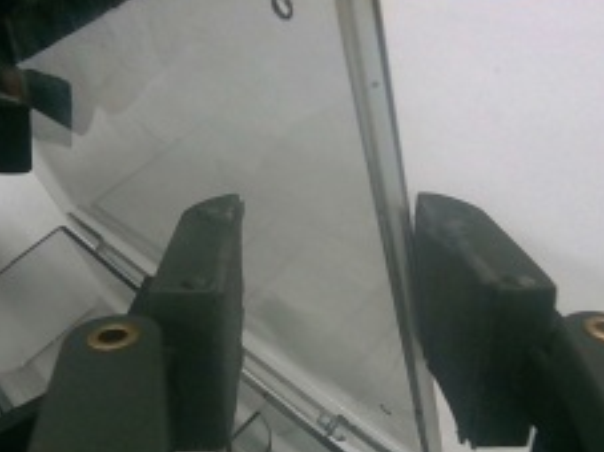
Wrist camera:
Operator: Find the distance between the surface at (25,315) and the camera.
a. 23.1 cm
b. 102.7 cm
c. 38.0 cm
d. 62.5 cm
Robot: a
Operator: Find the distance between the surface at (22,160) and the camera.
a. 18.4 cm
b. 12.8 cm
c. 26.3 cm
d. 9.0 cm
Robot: a
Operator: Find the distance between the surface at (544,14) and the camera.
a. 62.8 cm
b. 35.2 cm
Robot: b
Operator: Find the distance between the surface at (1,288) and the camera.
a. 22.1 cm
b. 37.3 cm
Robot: a
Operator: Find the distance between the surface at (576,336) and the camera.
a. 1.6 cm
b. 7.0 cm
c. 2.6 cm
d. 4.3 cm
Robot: b
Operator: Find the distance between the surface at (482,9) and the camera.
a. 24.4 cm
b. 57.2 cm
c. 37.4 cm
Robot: c
